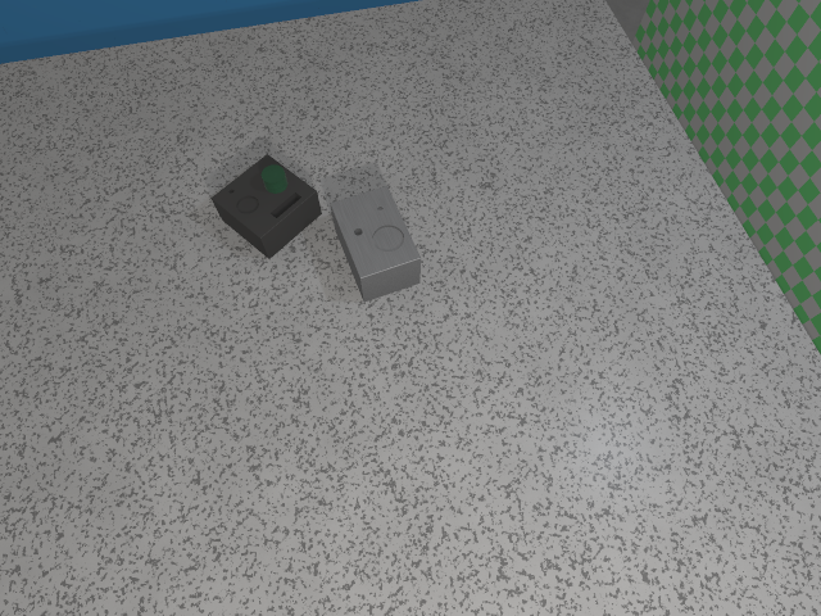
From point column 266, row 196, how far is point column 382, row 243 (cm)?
13
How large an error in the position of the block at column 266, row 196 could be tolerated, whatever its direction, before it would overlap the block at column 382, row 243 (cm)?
3
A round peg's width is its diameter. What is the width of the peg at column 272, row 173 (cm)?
2
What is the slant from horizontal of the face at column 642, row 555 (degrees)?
0
